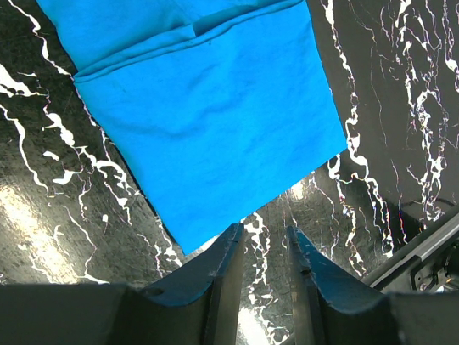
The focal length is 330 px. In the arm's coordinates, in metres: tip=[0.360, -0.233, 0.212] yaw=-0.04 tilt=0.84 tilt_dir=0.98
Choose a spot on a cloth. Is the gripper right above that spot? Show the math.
Cloth: pixel (201, 76)
Where the gripper would land: (165, 177)
Gap right in the image ≈ 0.034 m
Gap up in the image ≈ 0.090 m
Image right, in the arm's axes = (cos(yaw), sin(yaw)) = (cos(-0.04), sin(-0.04)) = (0.999, -0.040)
Image up, in the arm's axes = (-sin(yaw), cos(yaw)) = (0.040, 0.999)
Move = gap right × image right + gap up × image up = 0.034 × (0.999, -0.040) + 0.090 × (0.040, 0.999) = (0.038, 0.089) m
Target = tip + move = (0.360, -0.233) + (0.038, 0.089) = (0.398, -0.144) m
Distance to move = √(0.038² + 0.089²) = 0.097 m
Lined up (within 0.02 m)? 0.097 ≥ 0.02, so no
